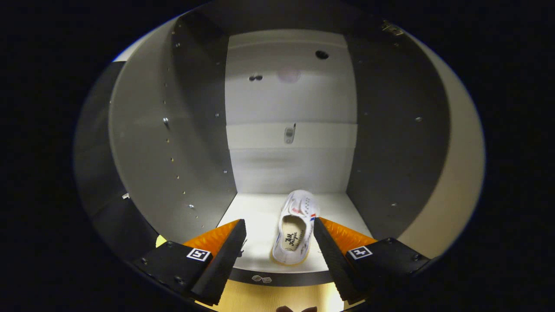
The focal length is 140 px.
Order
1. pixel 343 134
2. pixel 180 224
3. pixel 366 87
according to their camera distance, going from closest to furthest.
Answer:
pixel 180 224
pixel 366 87
pixel 343 134

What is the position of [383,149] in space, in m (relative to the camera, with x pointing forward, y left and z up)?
(0.220, -0.197, 0.026)

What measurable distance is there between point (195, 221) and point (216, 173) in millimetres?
135

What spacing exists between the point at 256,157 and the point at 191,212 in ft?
0.734

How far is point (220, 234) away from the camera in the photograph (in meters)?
0.107

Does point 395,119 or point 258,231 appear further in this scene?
point 258,231

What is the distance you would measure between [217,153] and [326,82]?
0.331m

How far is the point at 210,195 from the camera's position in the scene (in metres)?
0.266

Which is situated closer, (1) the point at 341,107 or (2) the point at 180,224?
(2) the point at 180,224

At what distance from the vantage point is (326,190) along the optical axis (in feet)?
1.282

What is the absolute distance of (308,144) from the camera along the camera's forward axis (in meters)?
0.346

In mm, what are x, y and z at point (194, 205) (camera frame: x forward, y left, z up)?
(207, 151, -89)

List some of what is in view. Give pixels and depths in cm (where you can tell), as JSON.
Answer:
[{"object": "pale wooden floor", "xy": [269, 297]}, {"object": "mobile phone", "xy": [289, 134], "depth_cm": 34.1}, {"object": "cabinet floor", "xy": [256, 216], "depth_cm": 29.9}]

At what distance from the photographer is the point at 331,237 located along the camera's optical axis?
0.103 meters

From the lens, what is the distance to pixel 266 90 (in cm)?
30.5

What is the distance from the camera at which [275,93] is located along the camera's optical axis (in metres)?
0.308

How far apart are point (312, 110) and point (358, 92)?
0.139 metres

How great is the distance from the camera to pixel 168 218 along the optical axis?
13.8 centimetres
